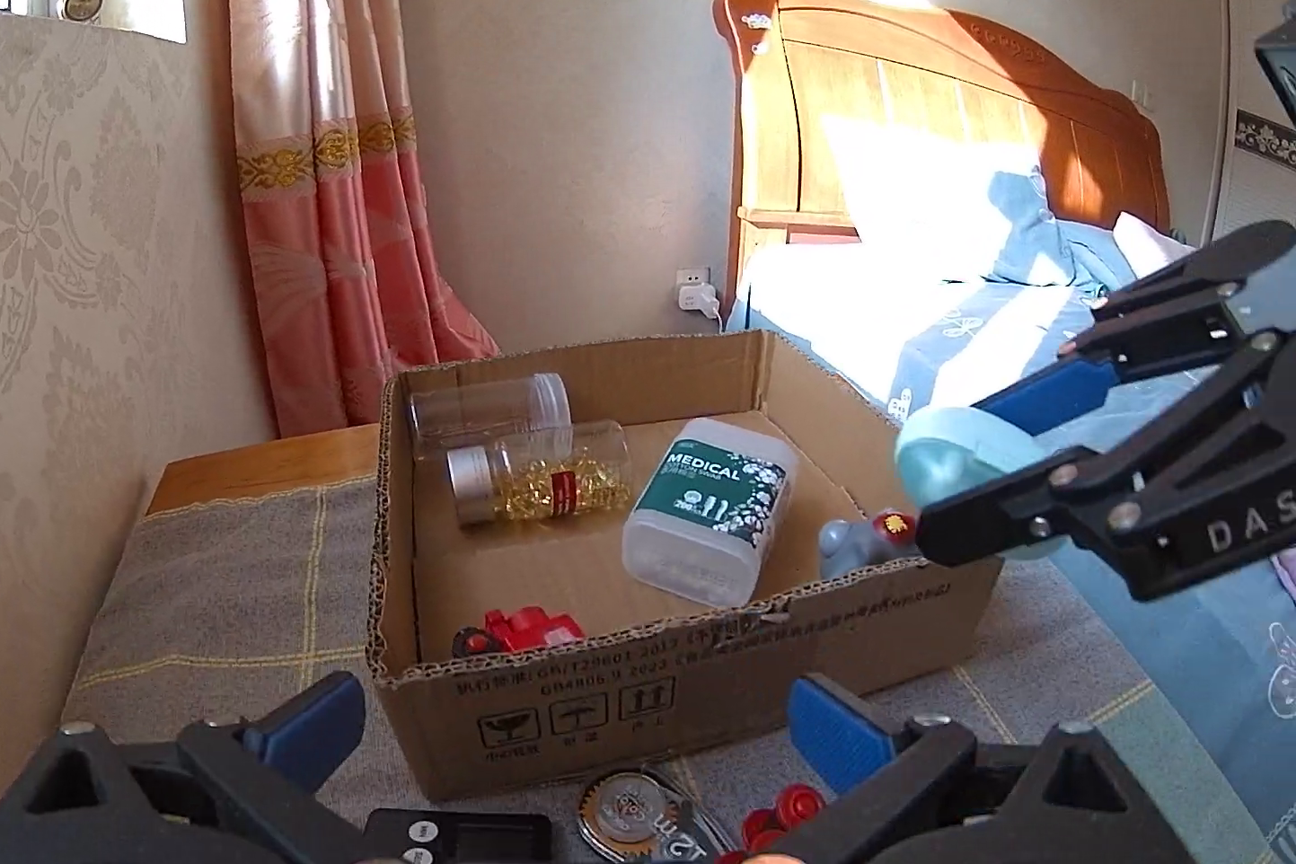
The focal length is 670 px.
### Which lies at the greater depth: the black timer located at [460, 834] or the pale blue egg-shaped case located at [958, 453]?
the black timer

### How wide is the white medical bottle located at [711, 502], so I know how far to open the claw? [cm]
6.2 cm

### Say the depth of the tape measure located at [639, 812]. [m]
0.225 m

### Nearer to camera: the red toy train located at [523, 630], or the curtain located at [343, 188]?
the red toy train

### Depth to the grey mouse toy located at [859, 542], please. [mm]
237 mm

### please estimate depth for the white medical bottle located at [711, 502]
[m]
0.293 m

